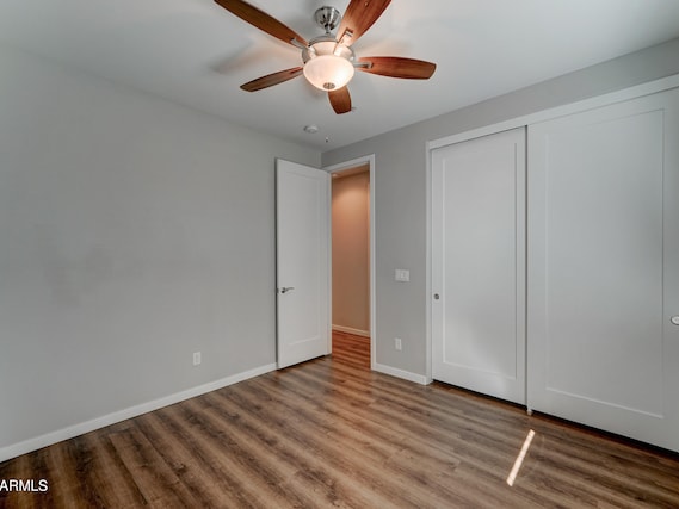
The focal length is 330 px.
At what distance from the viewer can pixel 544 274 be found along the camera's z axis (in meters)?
2.51

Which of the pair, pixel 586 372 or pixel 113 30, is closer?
pixel 113 30

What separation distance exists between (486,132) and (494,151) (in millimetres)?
181

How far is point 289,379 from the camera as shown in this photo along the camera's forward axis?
337cm

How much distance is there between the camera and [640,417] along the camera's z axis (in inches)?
84.3

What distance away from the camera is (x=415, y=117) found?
315 centimetres

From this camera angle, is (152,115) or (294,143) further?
(294,143)

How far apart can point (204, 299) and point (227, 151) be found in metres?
1.45

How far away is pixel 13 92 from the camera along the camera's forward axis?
2.13 m

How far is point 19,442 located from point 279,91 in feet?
9.86

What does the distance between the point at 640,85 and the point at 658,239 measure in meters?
1.01

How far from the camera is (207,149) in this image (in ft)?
10.1

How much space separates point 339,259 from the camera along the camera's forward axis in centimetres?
552

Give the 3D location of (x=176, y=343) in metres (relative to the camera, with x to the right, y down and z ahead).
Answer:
(-1.42, 0.78, 2.87)

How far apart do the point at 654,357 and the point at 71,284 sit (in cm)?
395

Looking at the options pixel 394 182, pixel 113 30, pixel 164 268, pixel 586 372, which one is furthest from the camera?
pixel 394 182

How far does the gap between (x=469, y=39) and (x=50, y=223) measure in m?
3.00

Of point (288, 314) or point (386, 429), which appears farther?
point (288, 314)

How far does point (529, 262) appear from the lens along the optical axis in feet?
8.49

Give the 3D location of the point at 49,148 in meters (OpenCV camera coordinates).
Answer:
(-1.97, -0.72, 2.25)

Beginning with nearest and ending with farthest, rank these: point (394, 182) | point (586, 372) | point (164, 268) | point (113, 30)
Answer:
point (113, 30)
point (586, 372)
point (164, 268)
point (394, 182)

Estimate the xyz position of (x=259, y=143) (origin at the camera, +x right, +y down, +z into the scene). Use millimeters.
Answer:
(-848, -1180, 3494)

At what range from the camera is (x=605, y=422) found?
7.46 ft
